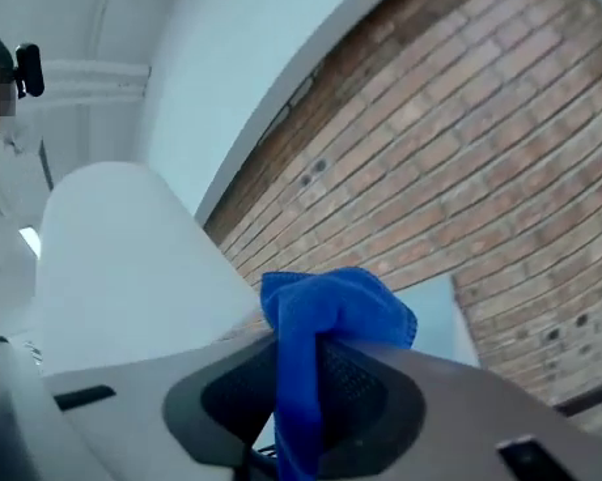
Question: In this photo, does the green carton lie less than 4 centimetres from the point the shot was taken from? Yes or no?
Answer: not in frame

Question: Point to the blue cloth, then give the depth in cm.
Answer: [335, 310], 8.0 centimetres

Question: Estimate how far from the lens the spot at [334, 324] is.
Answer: 8.0 centimetres

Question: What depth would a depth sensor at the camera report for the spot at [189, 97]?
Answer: 73.4 centimetres

